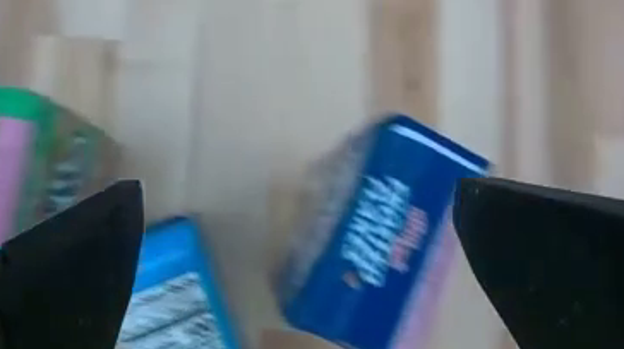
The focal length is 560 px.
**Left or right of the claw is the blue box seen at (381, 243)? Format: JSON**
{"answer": "right"}

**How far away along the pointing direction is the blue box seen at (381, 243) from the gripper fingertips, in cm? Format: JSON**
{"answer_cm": 4.8}

